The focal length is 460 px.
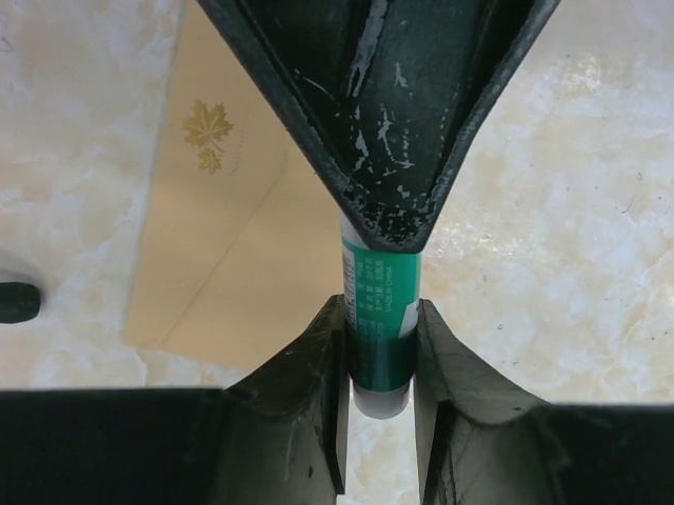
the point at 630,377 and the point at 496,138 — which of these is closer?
the point at 496,138

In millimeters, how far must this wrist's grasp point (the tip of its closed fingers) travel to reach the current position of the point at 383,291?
45

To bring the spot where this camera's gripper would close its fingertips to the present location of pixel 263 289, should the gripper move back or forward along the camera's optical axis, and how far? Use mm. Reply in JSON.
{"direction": "forward", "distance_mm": 87}

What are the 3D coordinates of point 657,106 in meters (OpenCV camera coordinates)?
(0.156, -0.071, 0.205)

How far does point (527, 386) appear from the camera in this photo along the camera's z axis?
23.9 centimetres

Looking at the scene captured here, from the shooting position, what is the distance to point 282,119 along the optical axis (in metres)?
0.074

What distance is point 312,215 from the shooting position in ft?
0.741

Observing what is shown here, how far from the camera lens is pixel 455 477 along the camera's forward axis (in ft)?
0.202

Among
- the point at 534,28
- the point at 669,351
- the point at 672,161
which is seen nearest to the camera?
the point at 534,28

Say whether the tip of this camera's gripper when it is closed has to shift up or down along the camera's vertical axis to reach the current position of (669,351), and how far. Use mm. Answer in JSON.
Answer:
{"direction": "down", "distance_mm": 35}

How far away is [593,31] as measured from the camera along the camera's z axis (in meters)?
0.200

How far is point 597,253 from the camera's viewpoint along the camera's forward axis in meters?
0.222

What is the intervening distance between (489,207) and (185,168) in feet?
0.487

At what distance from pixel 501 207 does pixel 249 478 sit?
7.82 inches

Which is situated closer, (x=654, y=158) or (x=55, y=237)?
(x=654, y=158)

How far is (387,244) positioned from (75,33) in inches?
8.07

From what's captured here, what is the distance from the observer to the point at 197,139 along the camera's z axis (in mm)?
221

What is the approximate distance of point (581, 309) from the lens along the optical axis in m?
0.228

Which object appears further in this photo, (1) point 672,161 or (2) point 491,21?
(1) point 672,161

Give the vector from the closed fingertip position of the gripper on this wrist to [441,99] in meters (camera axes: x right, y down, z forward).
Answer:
(0.003, -0.045, -0.074)

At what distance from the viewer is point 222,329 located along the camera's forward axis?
0.242m

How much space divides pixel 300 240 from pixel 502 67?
0.167m

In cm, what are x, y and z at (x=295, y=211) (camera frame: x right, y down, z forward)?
(-2.0, -2.0, 22.6)

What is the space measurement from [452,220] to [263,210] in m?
0.093

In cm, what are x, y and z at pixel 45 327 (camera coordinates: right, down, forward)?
(-14.9, 3.9, 24.8)

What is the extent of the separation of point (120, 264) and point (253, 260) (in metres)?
0.067

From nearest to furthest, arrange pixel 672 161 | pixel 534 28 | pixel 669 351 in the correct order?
pixel 534 28, pixel 672 161, pixel 669 351
